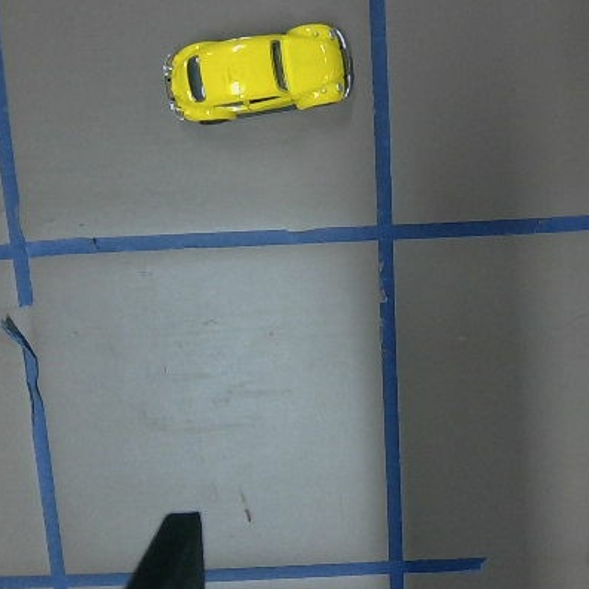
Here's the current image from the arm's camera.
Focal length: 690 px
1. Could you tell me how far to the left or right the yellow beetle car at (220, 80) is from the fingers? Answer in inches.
3.7 inches to the left
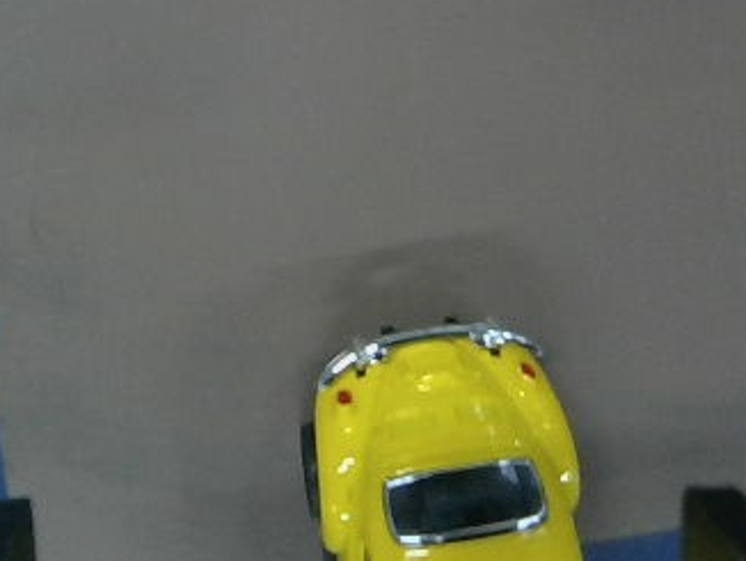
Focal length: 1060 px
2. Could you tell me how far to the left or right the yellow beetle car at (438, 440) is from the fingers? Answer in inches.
0.7 inches to the right
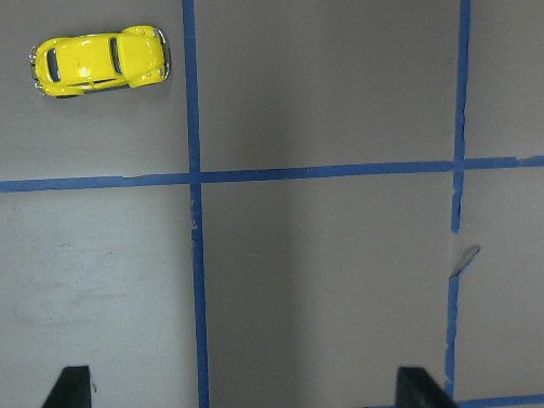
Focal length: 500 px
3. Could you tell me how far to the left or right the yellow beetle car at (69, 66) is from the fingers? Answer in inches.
4.6 inches to the left
